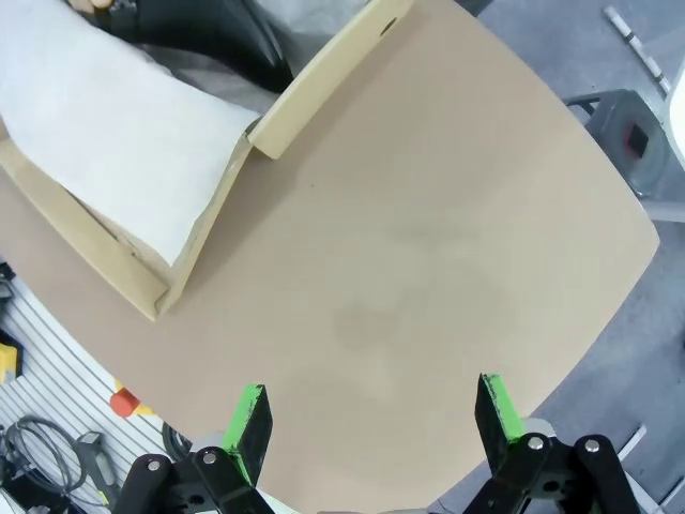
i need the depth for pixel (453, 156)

Depth: 37.3 centimetres.

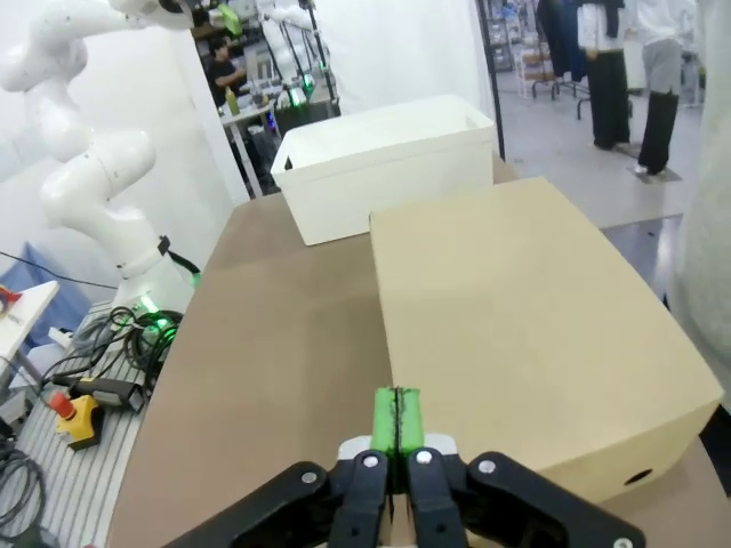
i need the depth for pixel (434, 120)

Depth: 77.8 centimetres.

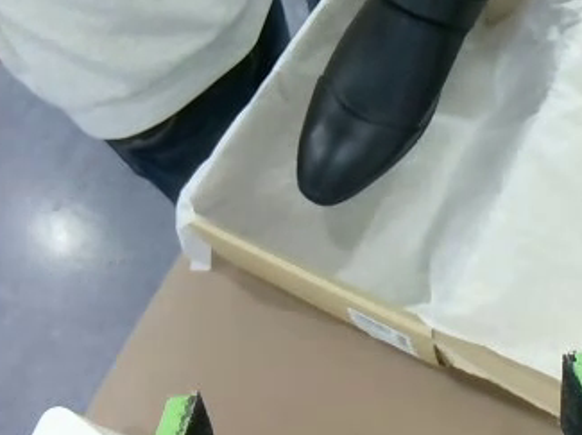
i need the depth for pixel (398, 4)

Depth: 40.7 centimetres.

